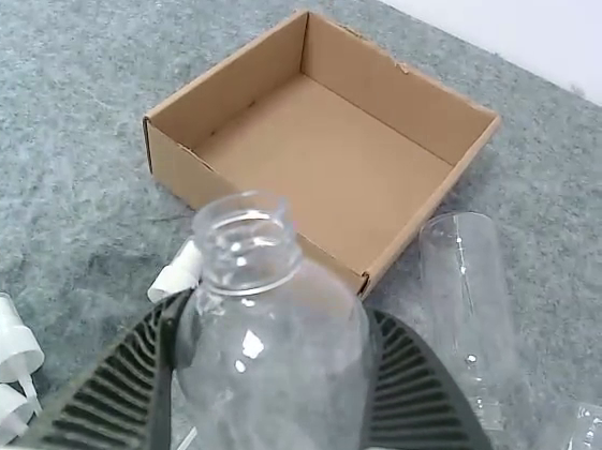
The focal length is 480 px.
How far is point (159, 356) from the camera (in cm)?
10.6
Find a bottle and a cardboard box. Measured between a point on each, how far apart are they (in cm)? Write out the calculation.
Bottle: pixel (274, 349), depth ≈ 10.4 cm
Cardboard box: pixel (309, 116), depth ≈ 38.5 cm
Difference across the image ≈ 12.1 cm
Depth difference = 38.5 − 10.4 = 28.1 cm
Total distance = √(difference across the image² + depth difference²) = √(12.1² + 28.1²) = 30.6 cm
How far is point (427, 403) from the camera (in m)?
0.093
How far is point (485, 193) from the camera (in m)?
0.359
